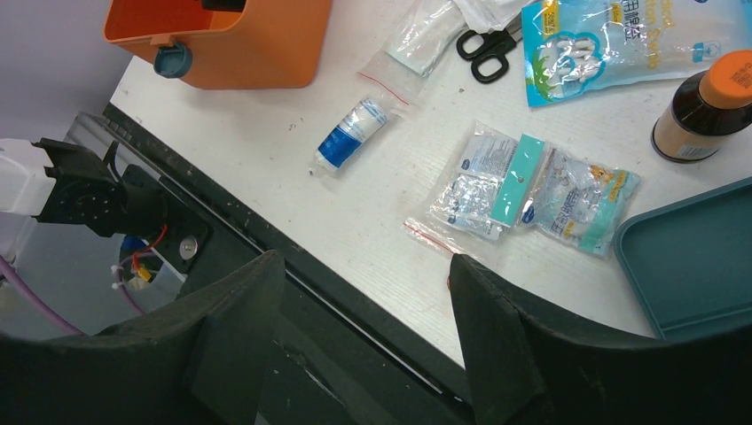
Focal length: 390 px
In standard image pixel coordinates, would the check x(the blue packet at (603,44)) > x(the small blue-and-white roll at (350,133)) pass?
Yes
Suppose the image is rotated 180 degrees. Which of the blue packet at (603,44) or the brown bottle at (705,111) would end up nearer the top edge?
The brown bottle
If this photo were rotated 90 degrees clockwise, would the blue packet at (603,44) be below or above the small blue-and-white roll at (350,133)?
Below
